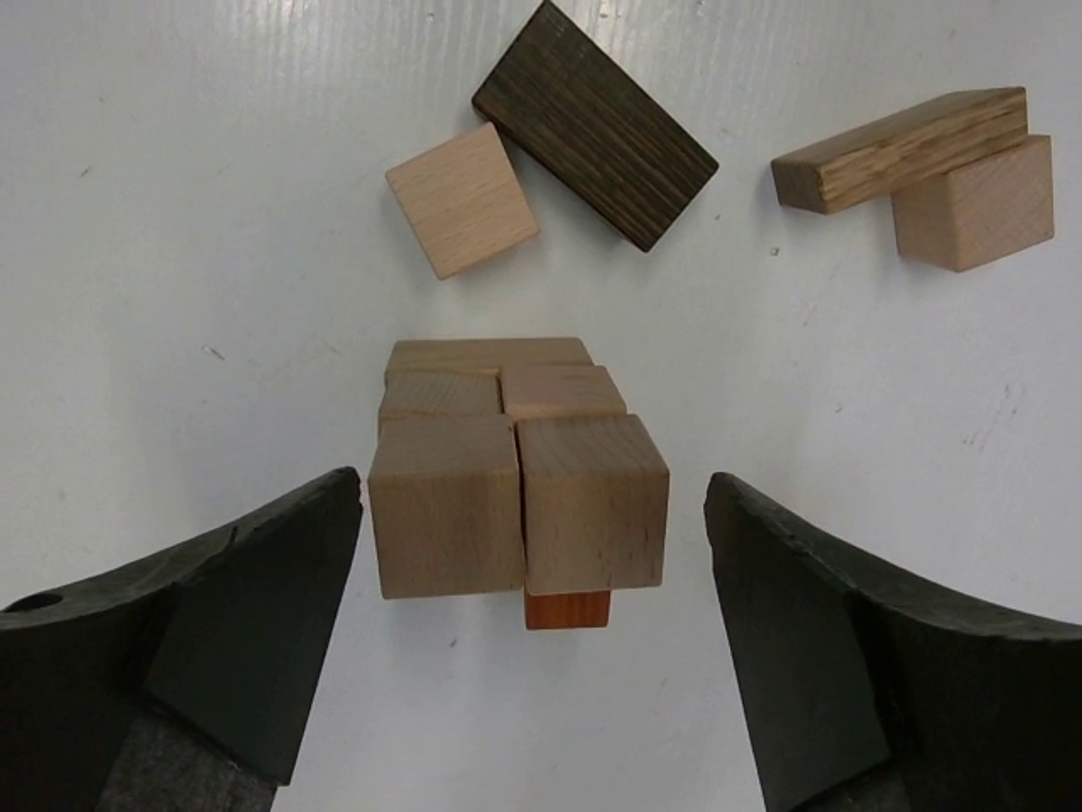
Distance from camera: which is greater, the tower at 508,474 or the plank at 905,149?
The farther one is the plank.
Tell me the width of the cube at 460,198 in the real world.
I'd say 2.9cm.
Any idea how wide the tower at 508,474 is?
About 6.0cm across.
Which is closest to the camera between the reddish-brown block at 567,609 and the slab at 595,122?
It's the slab.
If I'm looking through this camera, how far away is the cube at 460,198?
Maybe 16.8cm.
